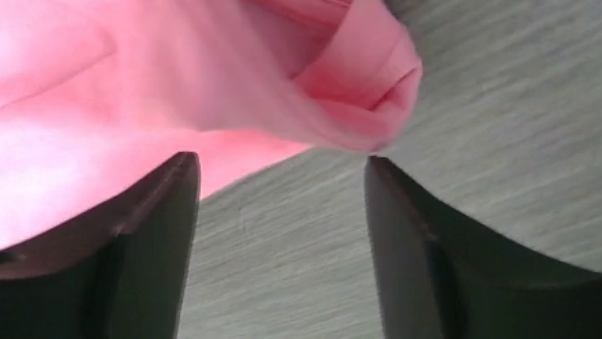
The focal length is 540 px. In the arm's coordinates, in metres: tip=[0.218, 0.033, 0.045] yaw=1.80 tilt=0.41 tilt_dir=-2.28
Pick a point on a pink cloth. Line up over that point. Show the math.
Pink cloth: pixel (70, 21)
Where the gripper would land: (306, 103)
Error right in the image ≈ -0.082 m
Error up in the image ≈ 0.022 m
Image right, in the arm's axes = (cos(yaw), sin(yaw)) = (cos(1.80), sin(1.80)) = (-0.227, 0.974)
Image up, in the arm's axes = (-sin(yaw), cos(yaw)) = (-0.974, -0.227)
Move = error right * image right + error up * image up = -0.082 * (-0.227, 0.974) + 0.022 * (-0.974, -0.227) = (-0.003, -0.085) m
Goal = tip + move = (0.218, 0.033) + (-0.003, -0.085) = (0.215, -0.052) m
Distance to move = sqrt((-0.003)^2 + (-0.085)^2) = 0.085 m
Lined up before the move (within 0.02 m)? 0.085 >= 0.02, so no
